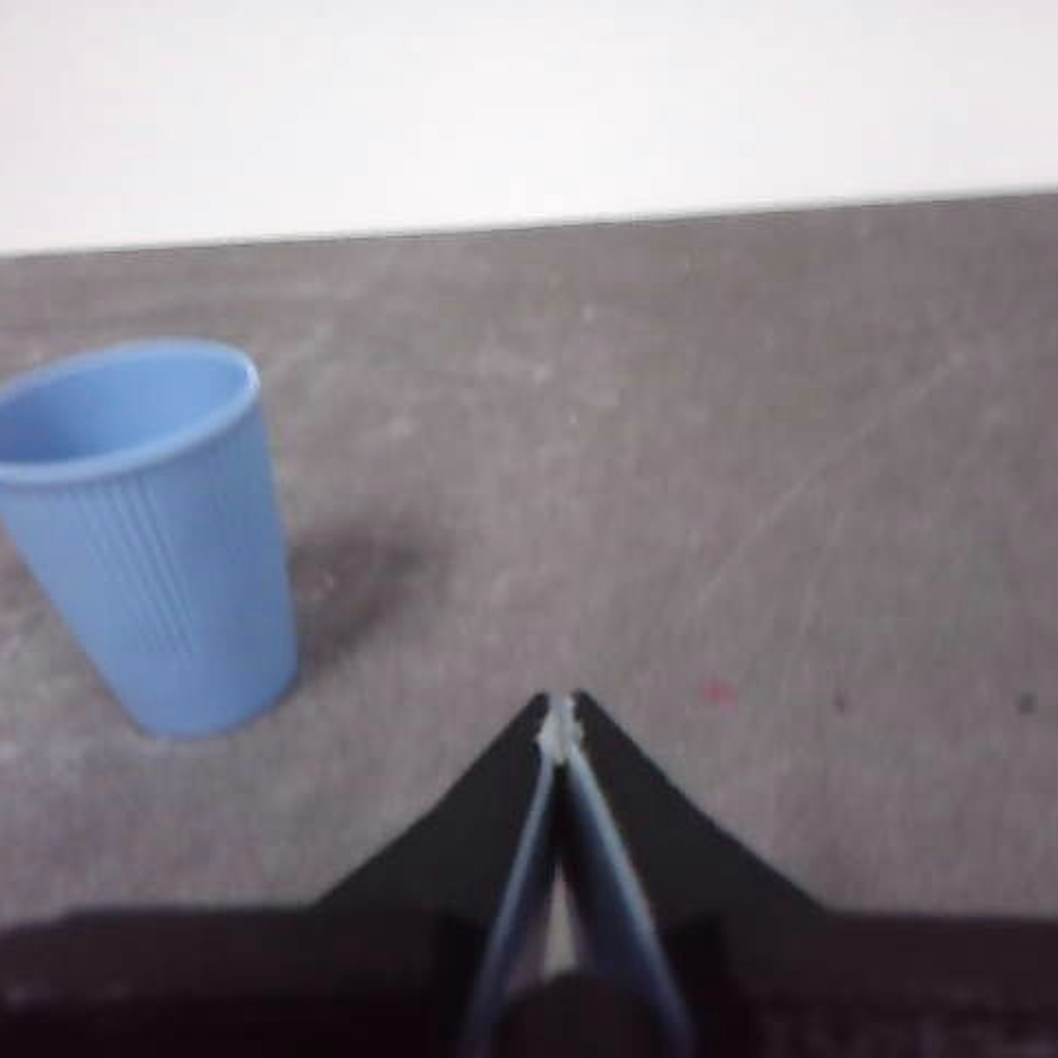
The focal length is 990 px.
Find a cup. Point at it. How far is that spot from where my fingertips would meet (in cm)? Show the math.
Where the fingertips would meet: at (561, 717), depth ≈ 13.4 cm
Cup: at (137, 530), depth ≈ 25.5 cm
Forward = object depth - fingertip depth = 25.5 - 13.4 = 12.1 cm
Right of the fingertips ≈ -10.8 cm
Down from the fingertips ≈ -2.5 cm
Straight-line distance = √(forward² + right² + down²) = √(12.1² + (-10.8)² + (-2.5)²) = 16.4 cm
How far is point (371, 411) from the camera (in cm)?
50.2
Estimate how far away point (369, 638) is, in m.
0.350
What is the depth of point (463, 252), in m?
0.699
